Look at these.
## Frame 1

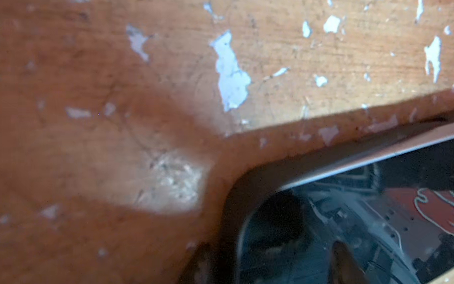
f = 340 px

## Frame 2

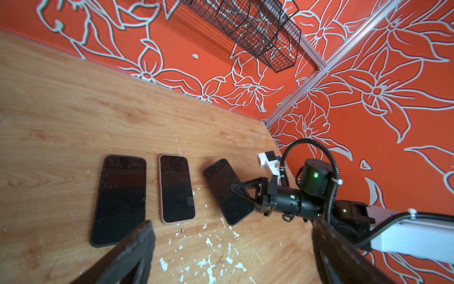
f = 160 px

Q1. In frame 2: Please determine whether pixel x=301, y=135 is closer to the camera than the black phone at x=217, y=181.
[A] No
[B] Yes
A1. A

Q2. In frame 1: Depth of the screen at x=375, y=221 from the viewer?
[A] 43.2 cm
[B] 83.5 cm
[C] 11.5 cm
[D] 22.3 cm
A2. C

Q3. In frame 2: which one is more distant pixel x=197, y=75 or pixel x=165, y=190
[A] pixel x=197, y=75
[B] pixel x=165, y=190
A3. A

